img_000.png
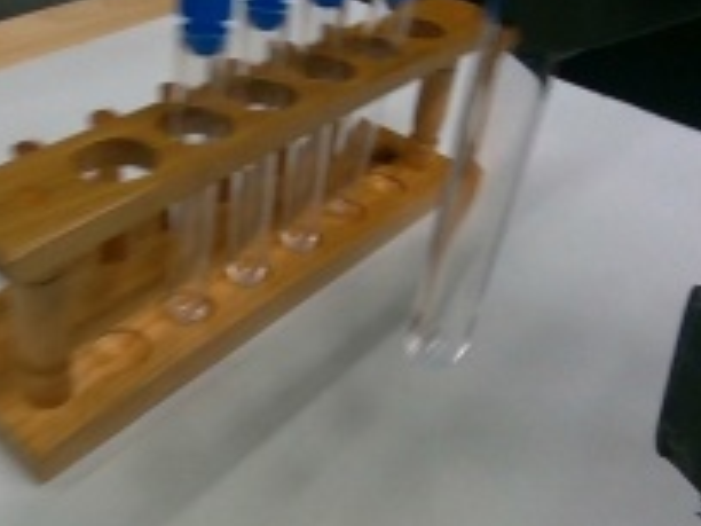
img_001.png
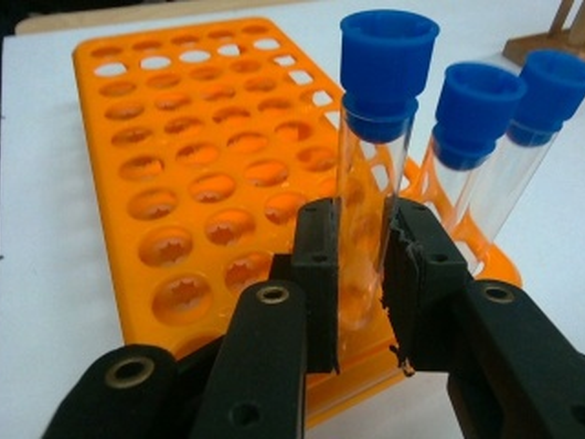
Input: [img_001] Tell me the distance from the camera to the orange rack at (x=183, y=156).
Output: 17.5 cm
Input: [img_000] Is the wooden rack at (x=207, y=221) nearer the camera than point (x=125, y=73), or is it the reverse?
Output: the wooden rack at (x=207, y=221)
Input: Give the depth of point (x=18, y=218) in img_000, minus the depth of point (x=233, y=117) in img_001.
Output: -2.8 cm
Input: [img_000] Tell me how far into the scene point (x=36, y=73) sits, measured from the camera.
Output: 40.3 cm
